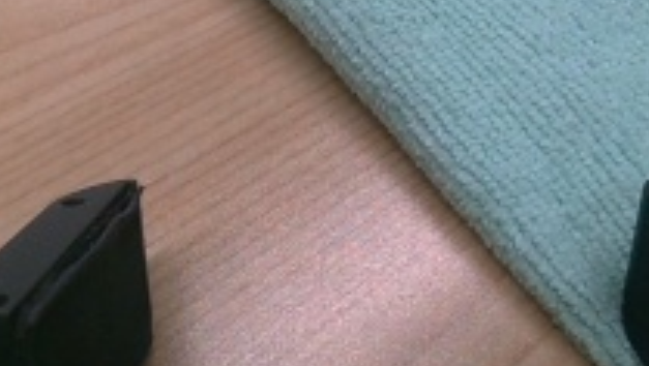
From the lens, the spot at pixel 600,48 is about 113 mm away.
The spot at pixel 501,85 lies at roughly 107 mm from the camera.
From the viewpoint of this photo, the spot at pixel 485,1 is 118 mm away.
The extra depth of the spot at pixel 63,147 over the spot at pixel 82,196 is 31 mm.
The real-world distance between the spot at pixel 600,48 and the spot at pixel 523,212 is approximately 35 mm.
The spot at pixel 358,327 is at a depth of 101 mm.
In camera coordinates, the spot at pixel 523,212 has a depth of 97 mm.
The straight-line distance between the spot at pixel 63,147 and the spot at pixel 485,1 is 77 mm.
